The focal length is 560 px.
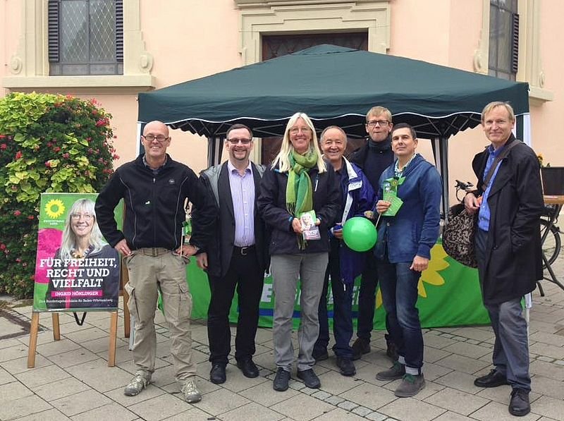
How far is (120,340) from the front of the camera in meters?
4.79

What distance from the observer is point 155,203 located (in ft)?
11.7

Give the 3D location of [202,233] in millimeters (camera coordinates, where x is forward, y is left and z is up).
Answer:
(3717, 529, -155)

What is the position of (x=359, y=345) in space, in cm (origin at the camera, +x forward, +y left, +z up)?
(438, -61, -106)

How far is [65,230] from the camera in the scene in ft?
14.4

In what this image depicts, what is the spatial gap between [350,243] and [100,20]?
702 cm

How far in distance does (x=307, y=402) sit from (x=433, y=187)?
62.4 inches

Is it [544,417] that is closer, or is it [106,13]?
[544,417]

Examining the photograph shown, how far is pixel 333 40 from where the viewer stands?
8484mm

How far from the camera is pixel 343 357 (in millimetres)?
4059

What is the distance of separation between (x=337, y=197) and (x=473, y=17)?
5.75 meters

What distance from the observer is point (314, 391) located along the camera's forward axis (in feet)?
12.2

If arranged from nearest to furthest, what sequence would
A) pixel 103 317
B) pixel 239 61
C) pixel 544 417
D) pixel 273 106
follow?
1. pixel 544 417
2. pixel 273 106
3. pixel 103 317
4. pixel 239 61

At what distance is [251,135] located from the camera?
3889 mm

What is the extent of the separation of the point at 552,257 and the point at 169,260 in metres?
5.67

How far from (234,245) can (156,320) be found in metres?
1.97

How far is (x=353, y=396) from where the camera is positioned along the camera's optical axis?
3.64 meters

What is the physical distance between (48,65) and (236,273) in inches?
267

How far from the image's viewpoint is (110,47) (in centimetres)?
892

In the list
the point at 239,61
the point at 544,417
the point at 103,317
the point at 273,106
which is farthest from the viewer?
the point at 239,61

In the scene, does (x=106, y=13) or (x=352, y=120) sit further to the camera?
(x=106, y=13)

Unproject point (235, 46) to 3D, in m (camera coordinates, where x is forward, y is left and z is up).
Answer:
(8.45, 0.70, 2.49)

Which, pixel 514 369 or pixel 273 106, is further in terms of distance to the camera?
pixel 273 106
